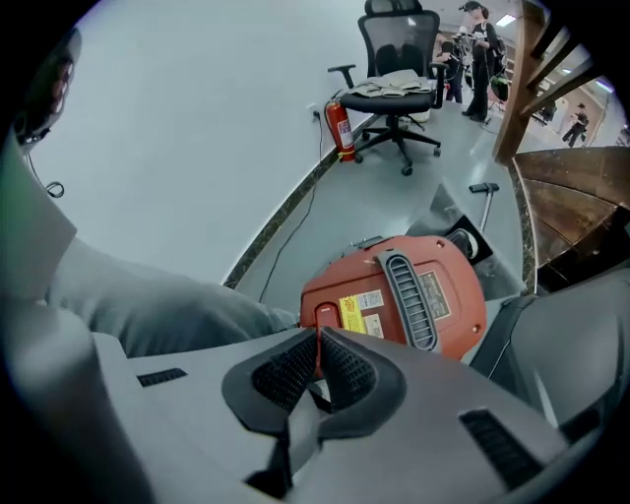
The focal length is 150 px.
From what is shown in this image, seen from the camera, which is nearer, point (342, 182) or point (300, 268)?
point (300, 268)

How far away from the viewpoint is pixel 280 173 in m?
0.780

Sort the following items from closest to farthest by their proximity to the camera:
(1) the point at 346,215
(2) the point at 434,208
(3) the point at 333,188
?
(2) the point at 434,208
(1) the point at 346,215
(3) the point at 333,188

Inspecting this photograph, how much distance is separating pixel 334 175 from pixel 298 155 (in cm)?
31.4

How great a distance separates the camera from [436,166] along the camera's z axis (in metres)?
0.804

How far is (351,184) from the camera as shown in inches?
36.58

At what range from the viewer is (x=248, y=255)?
2.712 ft

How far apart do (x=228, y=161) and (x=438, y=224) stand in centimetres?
81.4

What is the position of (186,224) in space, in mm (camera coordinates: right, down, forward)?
(-578, -134, 519)

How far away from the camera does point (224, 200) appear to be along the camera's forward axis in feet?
2.015

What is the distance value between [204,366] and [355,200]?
94.6 centimetres

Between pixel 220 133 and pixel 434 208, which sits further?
pixel 220 133

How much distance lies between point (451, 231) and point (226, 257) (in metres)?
0.927

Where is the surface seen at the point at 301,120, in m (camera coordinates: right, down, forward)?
(-0.101, -0.801, 0.702)

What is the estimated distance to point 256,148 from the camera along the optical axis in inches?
24.03

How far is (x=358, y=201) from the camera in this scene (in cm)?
85.6

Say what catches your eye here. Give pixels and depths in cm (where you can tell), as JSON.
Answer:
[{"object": "small red rectangular switch", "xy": [326, 316]}, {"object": "fire extinguisher", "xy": [339, 129], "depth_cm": 82.5}, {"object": "office chair", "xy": [392, 102]}]

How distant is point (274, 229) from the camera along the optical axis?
0.907 m
